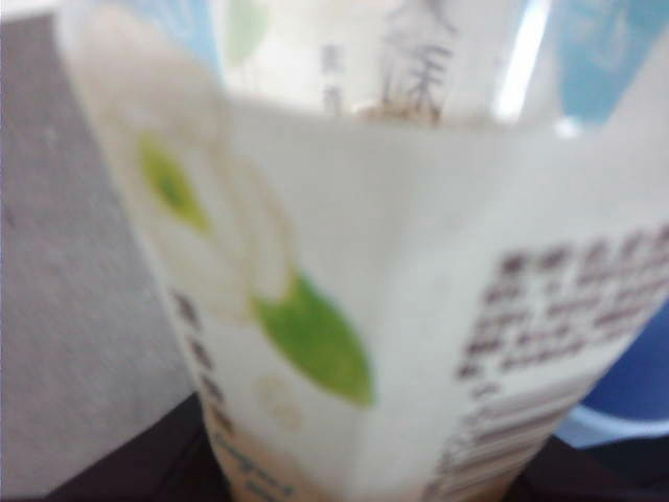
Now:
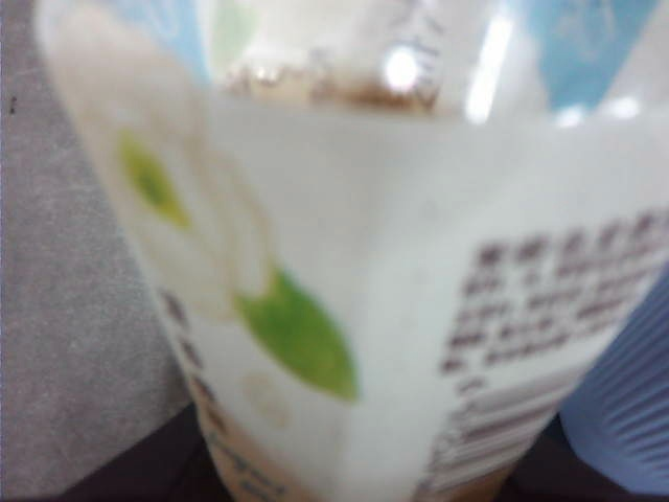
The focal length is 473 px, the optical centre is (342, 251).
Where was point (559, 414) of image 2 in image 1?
hidden
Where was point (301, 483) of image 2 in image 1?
moved
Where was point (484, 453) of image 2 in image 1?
on the gripper
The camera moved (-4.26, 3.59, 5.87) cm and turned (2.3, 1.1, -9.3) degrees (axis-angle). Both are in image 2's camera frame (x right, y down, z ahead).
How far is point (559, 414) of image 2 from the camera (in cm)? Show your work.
In image 1: hidden, so can't triangulate
Depth ≈ 19.0 cm
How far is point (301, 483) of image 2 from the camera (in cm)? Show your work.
In image 1: it moved, so can't triangulate
Depth ≈ 8.4 cm
